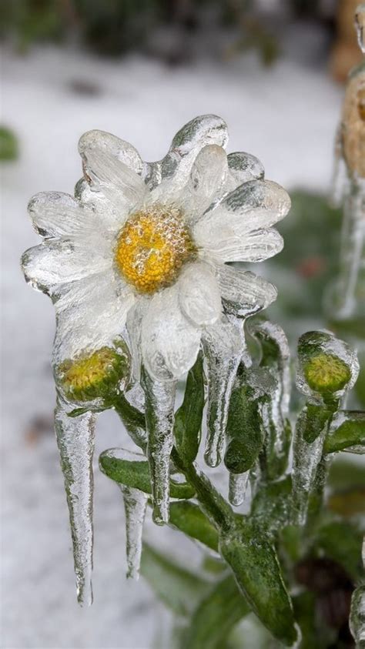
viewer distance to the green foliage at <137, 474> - 9.5 inches
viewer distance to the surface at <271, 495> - 10.3 inches
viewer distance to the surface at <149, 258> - 8.2 inches
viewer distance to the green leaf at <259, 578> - 9.5 inches
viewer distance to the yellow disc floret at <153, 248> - 8.2 inches
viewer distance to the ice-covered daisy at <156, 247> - 8.2 inches
